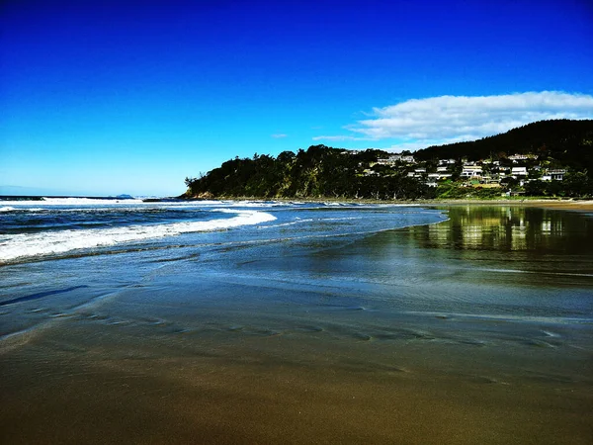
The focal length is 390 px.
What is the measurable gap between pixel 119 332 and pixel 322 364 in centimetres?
244

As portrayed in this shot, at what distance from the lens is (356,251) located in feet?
37.3

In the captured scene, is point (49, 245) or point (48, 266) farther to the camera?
point (49, 245)

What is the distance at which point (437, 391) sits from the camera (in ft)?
9.62

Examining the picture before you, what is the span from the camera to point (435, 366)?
11.1 feet

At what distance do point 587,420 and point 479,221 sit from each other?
2627 cm

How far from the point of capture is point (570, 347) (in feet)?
12.3

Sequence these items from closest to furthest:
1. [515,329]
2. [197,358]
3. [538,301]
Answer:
[197,358], [515,329], [538,301]

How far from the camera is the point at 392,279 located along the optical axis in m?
7.36

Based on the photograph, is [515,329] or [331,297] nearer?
[515,329]

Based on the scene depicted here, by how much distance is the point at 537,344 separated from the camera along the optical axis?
3865 millimetres

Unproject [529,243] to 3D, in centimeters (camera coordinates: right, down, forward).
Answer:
(772, 71, 1280)

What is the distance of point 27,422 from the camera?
8.61 feet

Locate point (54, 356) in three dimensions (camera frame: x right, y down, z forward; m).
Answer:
(-2.32, 1.28, 3.70)

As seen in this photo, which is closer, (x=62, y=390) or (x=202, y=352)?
(x=62, y=390)

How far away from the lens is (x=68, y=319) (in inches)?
192

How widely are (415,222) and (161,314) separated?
21.7m

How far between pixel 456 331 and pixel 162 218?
88.6 feet

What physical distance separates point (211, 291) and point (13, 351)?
3.02 m

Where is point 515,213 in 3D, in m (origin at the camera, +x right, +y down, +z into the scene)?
(21.63, -0.93, 38.12)

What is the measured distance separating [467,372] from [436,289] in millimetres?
3349

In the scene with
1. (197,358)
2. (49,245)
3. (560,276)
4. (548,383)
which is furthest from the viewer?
(49,245)

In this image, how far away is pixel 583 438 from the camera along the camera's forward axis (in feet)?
7.68
